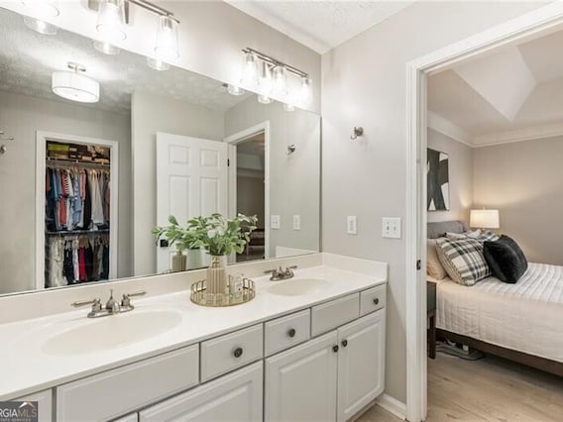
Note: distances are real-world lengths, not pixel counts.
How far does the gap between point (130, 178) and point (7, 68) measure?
587 millimetres

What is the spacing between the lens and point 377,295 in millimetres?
1715

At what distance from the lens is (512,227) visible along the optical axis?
4.23 m

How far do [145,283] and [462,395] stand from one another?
7.06ft

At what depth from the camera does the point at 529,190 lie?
160 inches

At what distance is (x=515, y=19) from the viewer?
1.27m

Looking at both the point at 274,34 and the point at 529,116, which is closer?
the point at 274,34

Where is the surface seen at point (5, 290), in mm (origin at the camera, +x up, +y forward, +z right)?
(-305, 1151, -1050)

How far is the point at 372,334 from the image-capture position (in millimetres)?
1684

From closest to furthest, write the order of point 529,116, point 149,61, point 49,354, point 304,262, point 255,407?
point 49,354
point 255,407
point 149,61
point 304,262
point 529,116

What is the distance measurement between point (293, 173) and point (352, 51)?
0.93m

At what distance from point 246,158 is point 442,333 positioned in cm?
224

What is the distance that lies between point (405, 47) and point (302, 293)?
161 cm

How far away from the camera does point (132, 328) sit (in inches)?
47.7

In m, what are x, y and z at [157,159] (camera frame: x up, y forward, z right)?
(0.27, 1.55, -0.65)

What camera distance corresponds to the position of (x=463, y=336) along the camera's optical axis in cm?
234

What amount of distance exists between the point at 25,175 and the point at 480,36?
2.14 m

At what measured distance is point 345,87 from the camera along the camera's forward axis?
2031mm

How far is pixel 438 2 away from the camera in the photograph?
1.55 m

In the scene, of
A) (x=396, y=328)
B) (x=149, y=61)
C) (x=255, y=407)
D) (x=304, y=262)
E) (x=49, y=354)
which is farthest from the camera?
(x=304, y=262)

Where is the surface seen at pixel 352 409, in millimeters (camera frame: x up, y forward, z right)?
(-1083, 1564, 389)

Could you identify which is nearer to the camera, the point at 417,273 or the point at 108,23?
the point at 108,23
